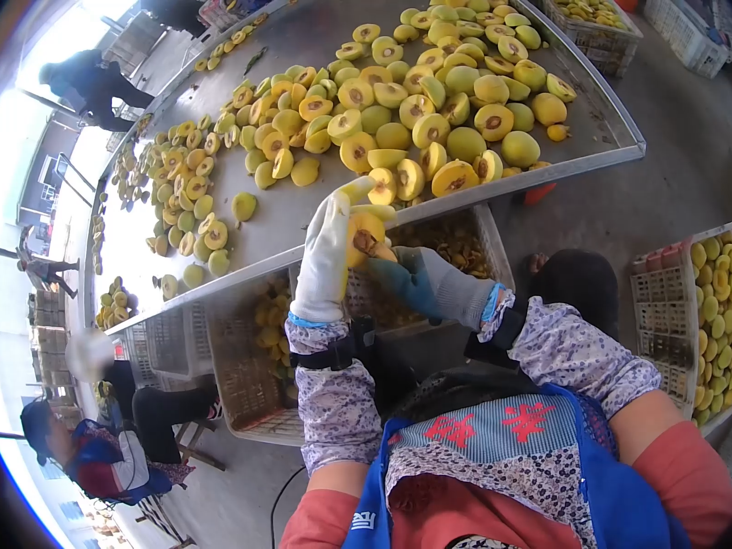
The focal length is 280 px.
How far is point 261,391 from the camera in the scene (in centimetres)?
83.2

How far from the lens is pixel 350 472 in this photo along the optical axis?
24.6cm

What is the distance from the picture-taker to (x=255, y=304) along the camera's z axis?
0.863m

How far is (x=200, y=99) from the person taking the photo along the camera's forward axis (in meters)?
0.710

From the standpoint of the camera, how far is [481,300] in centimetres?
27.1

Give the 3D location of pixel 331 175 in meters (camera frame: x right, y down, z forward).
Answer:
(-0.061, -0.170, 0.464)

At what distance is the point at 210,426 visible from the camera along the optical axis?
40.31 inches

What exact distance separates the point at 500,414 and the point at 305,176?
1.497 ft

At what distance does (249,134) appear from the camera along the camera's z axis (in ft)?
1.656

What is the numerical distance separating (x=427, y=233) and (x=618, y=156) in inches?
19.44

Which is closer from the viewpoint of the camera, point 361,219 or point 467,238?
point 361,219

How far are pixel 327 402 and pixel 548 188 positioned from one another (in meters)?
0.710

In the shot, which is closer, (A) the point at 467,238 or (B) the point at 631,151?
(B) the point at 631,151

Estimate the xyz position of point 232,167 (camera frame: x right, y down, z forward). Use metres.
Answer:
(-0.314, -0.242, 0.567)

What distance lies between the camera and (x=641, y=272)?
1.497ft

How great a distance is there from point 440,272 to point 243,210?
1.343 ft

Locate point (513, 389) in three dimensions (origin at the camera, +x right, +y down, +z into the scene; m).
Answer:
(0.179, 0.145, 0.292)

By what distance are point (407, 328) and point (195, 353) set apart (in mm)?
700

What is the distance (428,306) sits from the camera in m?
0.294

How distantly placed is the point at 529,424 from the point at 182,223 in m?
0.757
